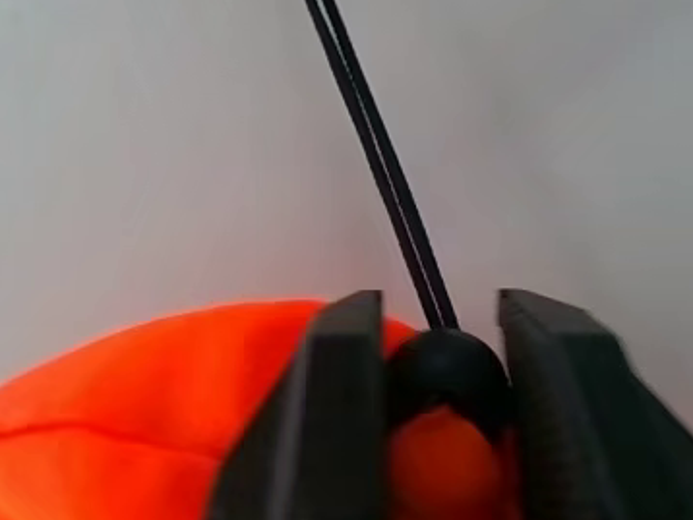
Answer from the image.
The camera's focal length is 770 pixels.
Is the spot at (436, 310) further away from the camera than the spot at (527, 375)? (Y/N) Y
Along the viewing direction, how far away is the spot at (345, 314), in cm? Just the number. 8.7
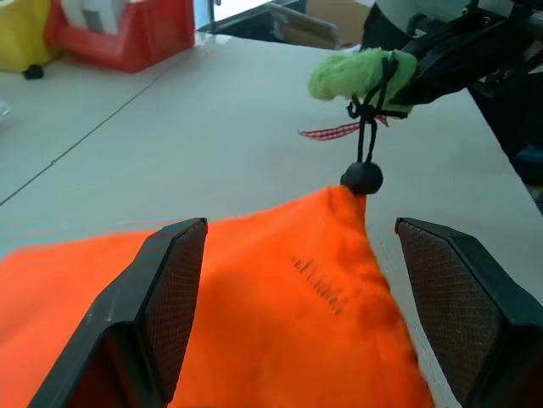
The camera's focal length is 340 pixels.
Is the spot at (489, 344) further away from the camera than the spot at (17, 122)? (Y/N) N
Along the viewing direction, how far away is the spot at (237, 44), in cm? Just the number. 53.4
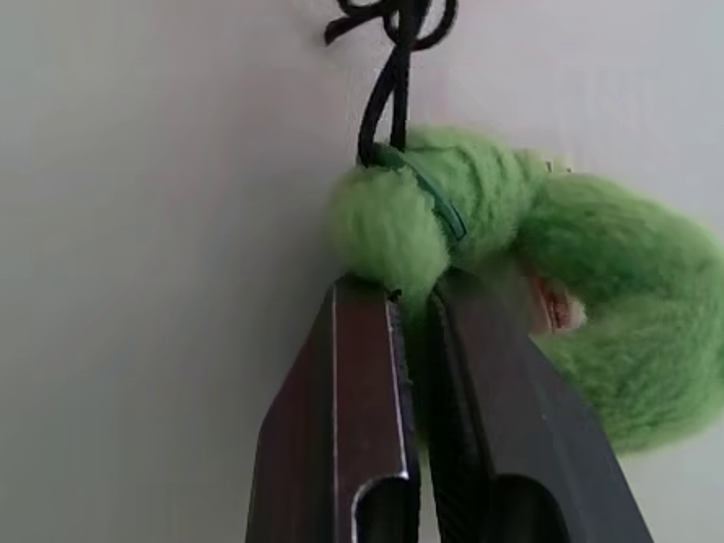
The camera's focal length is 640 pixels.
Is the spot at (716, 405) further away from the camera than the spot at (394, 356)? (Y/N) Y
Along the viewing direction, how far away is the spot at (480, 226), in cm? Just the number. 10.0
